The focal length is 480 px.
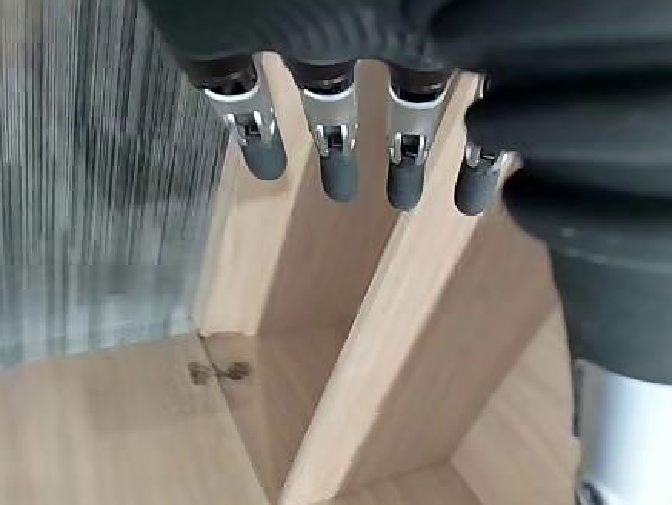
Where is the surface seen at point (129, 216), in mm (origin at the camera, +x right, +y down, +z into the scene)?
(-316, -52, 783)

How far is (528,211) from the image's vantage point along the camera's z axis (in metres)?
0.061

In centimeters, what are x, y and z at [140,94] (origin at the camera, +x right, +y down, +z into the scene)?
(-25.8, -20.6, 70.0)

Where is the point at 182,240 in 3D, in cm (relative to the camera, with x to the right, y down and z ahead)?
(-25.7, -1.6, 84.2)

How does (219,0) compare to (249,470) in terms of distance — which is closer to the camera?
(219,0)

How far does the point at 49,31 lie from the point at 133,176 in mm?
196

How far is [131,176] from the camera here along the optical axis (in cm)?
75.1

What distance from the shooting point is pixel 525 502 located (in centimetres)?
60.0

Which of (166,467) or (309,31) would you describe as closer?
(309,31)

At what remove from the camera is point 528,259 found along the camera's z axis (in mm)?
537

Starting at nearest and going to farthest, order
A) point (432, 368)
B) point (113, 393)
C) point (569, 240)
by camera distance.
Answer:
point (569, 240)
point (432, 368)
point (113, 393)

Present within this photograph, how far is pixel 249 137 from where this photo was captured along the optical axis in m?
0.164

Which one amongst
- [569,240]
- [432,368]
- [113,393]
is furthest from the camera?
[113,393]

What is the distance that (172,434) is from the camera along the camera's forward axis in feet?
2.198

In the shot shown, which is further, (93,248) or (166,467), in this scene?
(93,248)

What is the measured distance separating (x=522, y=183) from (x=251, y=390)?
29.27 inches

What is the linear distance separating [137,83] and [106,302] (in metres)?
0.363

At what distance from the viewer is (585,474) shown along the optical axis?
65 mm

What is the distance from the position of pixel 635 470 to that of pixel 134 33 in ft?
2.389

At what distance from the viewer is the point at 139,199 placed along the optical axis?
774 millimetres

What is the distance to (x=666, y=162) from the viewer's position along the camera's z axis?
0.149ft

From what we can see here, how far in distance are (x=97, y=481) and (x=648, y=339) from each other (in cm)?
70.5
